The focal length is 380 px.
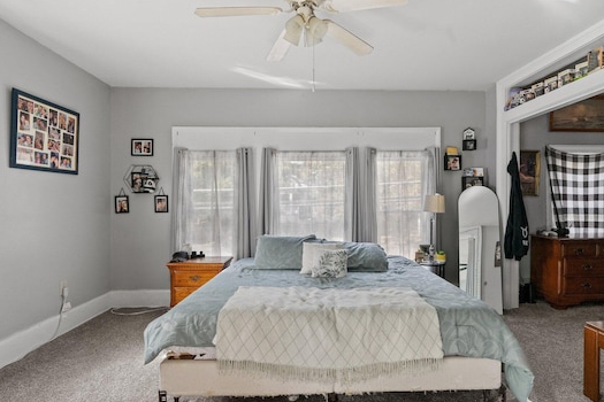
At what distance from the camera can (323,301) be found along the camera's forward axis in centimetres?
239

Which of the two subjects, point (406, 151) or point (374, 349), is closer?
point (374, 349)

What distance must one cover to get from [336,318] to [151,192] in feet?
10.7

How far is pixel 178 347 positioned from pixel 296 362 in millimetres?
689

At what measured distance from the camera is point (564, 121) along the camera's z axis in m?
4.60

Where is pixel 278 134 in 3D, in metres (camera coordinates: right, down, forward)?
(-0.27, -0.79, 4.64)

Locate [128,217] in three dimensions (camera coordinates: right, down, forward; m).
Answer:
(-2.07, 0.21, 4.68)

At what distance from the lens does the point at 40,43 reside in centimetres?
354

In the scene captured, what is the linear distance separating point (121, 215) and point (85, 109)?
1.23m

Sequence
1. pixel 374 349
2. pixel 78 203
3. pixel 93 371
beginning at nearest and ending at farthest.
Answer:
1. pixel 374 349
2. pixel 93 371
3. pixel 78 203

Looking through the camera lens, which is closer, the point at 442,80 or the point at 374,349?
the point at 374,349

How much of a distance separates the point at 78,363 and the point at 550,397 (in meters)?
3.40

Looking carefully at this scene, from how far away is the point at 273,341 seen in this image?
6.99ft

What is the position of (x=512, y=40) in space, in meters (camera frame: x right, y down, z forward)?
(1.81, -1.38, 3.23)

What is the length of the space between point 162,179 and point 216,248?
1046 millimetres

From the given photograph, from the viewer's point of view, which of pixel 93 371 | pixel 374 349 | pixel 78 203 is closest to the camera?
pixel 374 349

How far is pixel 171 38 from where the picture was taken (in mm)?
3332

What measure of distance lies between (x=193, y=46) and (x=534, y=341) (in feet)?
13.2

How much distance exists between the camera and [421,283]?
2867mm

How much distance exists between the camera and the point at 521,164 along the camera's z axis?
461cm

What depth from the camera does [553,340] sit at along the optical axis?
324cm

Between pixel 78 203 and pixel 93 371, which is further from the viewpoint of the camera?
pixel 78 203

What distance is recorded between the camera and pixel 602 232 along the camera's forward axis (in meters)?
4.57
